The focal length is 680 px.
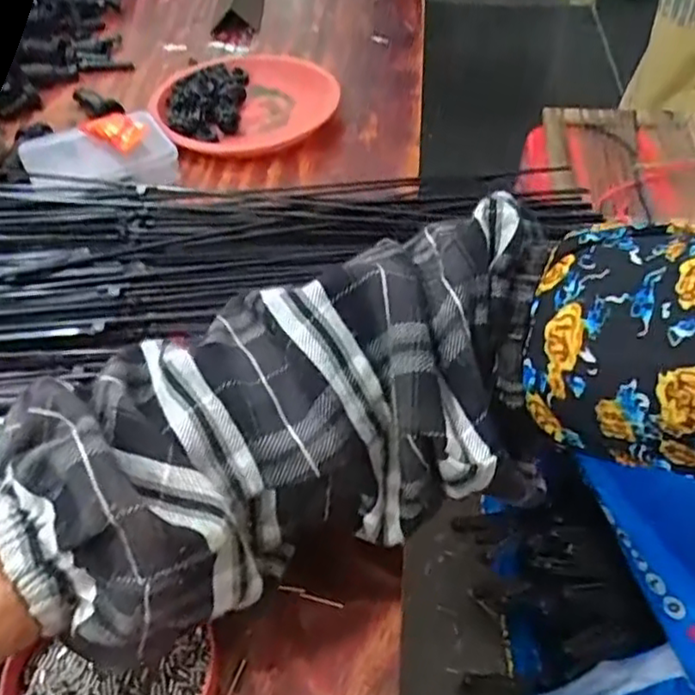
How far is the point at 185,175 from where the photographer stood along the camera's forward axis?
0.524m

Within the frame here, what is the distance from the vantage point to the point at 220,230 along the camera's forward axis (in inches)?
17.14

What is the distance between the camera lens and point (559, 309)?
22.4 cm

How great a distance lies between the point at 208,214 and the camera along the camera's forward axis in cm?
44.2

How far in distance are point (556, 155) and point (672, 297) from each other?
879 mm

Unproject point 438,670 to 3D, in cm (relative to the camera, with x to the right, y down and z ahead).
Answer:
(13.6, 48.5, 102.6)

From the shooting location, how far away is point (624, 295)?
0.696ft

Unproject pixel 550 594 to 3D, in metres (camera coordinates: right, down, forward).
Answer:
(0.279, 0.341, 0.942)

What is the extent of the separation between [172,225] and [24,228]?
9.1cm

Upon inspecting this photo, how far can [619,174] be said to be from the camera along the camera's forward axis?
0.952 meters

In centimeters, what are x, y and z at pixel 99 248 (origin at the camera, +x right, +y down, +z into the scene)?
(-15.3, -6.1, 42.0)

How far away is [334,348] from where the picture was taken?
232 millimetres

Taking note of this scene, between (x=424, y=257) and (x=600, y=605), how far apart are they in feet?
2.651

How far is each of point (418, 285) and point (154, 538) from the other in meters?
0.120

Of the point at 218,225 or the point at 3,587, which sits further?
the point at 218,225

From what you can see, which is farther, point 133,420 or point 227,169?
point 227,169

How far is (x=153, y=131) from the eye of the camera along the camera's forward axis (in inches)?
20.15

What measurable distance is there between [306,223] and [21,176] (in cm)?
21.3

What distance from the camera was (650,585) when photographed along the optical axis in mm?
858

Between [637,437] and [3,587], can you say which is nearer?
[3,587]

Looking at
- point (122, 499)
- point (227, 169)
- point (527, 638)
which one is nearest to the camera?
point (122, 499)

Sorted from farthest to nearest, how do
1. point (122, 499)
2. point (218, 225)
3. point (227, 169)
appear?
point (227, 169) → point (218, 225) → point (122, 499)

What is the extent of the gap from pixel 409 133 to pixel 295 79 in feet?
0.400
